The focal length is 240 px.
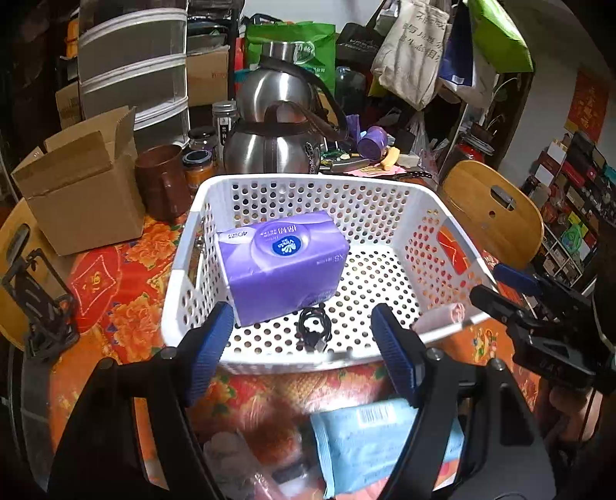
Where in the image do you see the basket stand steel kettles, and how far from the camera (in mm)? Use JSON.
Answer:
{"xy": [277, 142], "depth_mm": 313}

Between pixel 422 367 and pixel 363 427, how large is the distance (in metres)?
0.136

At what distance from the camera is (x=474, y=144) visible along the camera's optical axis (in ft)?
4.805

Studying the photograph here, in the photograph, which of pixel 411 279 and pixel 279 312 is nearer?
pixel 279 312

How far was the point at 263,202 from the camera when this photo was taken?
0.285 meters

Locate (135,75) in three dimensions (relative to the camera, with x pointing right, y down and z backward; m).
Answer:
(-0.271, -0.275, -0.238)

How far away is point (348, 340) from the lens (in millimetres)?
253

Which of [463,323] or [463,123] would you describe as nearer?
[463,323]

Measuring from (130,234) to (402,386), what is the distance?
0.403 m

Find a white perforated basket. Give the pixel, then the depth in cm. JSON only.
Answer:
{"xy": [458, 227], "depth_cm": 24.0}

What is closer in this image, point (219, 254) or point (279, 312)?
point (219, 254)

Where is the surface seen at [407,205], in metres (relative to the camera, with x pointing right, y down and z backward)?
(0.150, -0.055, -0.311)

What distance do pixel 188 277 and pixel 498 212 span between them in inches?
32.71

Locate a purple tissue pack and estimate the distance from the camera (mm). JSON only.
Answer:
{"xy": [283, 265], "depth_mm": 199}

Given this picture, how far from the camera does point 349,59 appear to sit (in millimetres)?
806

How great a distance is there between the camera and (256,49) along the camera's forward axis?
68.8 centimetres

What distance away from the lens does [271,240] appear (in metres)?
0.214

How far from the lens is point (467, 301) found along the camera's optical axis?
8.36 inches

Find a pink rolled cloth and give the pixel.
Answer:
(443, 317)

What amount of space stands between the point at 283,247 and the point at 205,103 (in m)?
0.764

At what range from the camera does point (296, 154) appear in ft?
1.066

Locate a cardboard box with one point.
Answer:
(83,185)

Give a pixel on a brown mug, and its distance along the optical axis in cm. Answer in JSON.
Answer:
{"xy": [160, 185], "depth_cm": 31.0}
